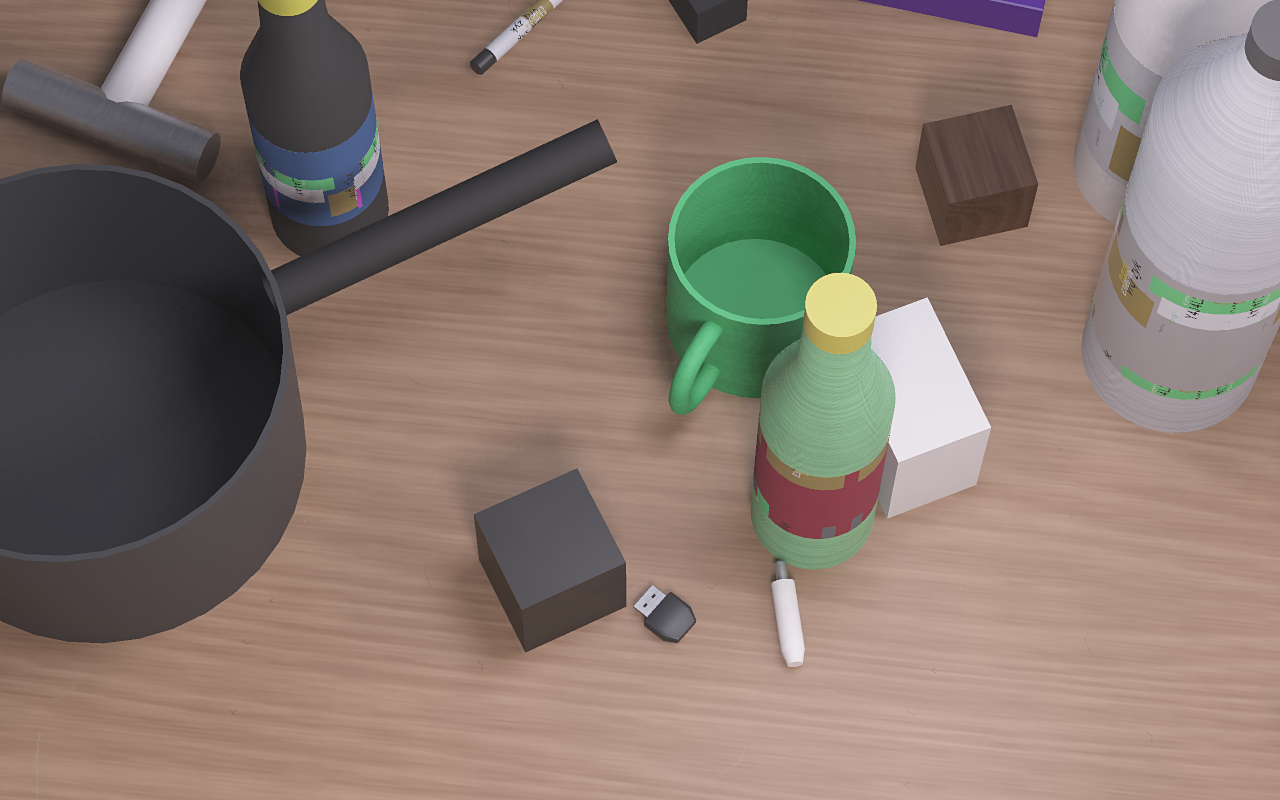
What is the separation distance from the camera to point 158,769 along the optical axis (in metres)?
1.492

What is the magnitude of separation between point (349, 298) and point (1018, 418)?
33.8 cm

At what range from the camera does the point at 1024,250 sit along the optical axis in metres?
1.604

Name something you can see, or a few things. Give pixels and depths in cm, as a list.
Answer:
- block (551,560): 147.3 cm
- plug (787,616): 151.2 cm

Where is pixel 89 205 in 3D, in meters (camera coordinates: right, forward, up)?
(-0.263, 1.523, 0.093)

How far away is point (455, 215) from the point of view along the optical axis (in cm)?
146.6

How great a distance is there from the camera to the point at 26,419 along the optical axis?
1.561 metres

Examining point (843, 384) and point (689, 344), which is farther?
point (689, 344)

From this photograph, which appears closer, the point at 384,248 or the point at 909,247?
the point at 384,248

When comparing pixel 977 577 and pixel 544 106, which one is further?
pixel 544 106

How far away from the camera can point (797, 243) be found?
1594 millimetres

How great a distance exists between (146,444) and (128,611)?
0.106m

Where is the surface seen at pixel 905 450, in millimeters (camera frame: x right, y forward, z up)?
(124, 1483, -24)

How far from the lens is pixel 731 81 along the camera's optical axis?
164.4cm

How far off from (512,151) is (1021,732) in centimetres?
39.5

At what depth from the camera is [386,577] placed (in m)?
1.532

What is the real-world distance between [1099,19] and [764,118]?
18.5 centimetres

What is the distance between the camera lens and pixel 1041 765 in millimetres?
1494
